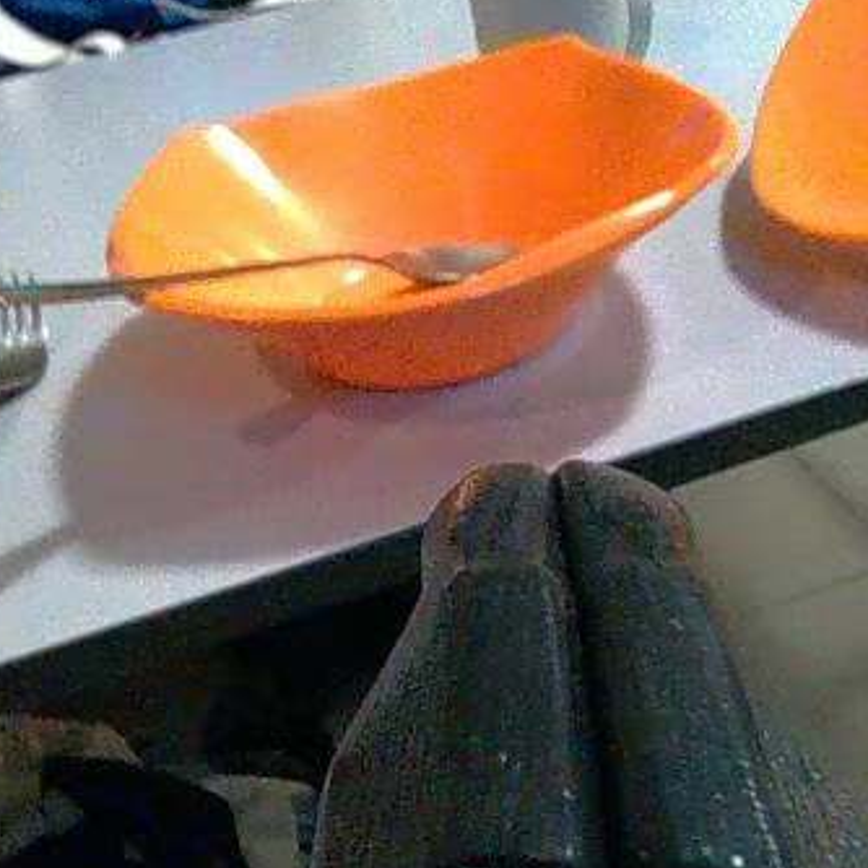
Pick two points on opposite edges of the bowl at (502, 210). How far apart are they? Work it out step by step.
True size ~ 15.5 cm
Opposite edges: (143, 302), (737, 150)
Apparent size = sqrt((737 - 143)**2 + (302 - 150)**2) = 613 px
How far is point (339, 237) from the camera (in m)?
0.366
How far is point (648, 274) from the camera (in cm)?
34.4
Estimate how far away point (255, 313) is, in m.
0.244
